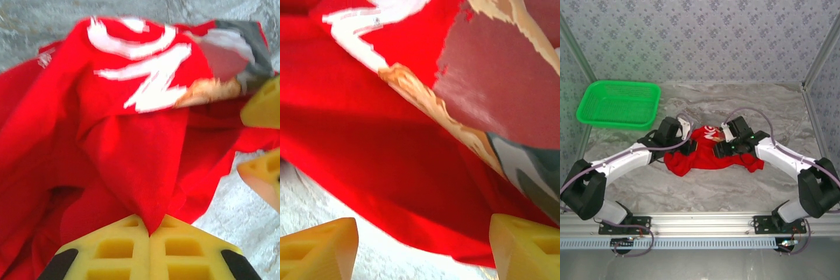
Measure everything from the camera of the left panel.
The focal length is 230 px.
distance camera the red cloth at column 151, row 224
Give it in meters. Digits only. 0.076
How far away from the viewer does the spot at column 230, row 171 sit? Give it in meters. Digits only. 0.241
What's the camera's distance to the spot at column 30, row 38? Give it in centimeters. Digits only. 22.1
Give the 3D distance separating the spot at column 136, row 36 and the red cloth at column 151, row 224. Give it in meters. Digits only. 0.104
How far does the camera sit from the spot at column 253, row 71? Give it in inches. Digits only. 6.7
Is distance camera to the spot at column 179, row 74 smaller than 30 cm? yes
